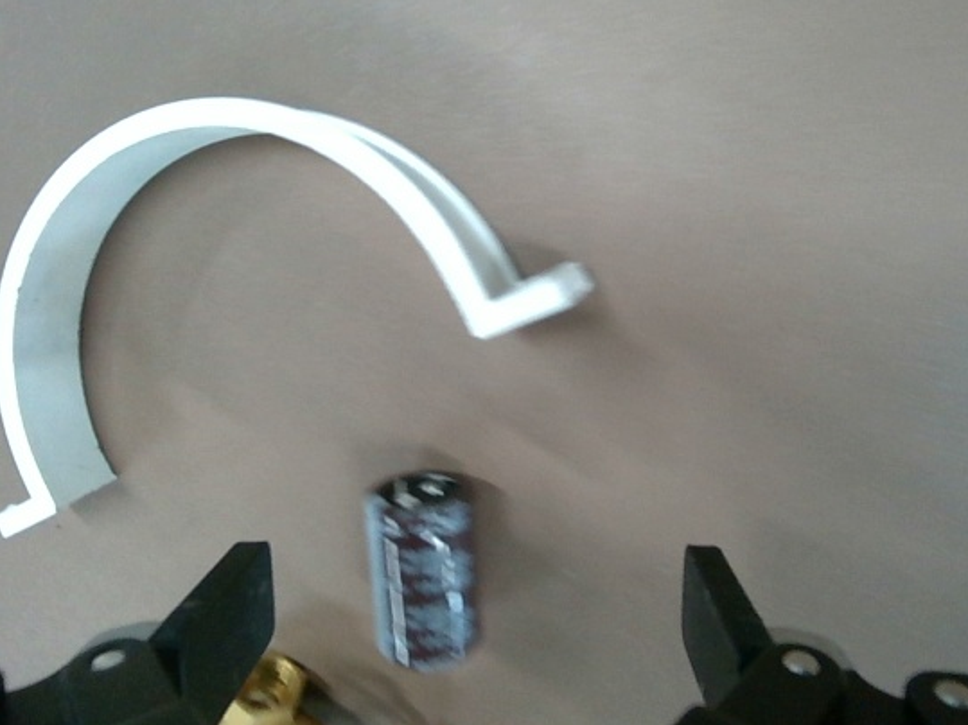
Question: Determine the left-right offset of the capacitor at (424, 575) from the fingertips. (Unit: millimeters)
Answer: Left by 16 mm.

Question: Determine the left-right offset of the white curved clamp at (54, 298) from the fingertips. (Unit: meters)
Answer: Left by 0.134 m.

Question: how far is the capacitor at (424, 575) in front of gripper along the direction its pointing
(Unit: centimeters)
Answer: Approximately 2.2 cm.

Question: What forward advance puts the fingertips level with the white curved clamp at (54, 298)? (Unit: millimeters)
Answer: Approximately 55 mm.

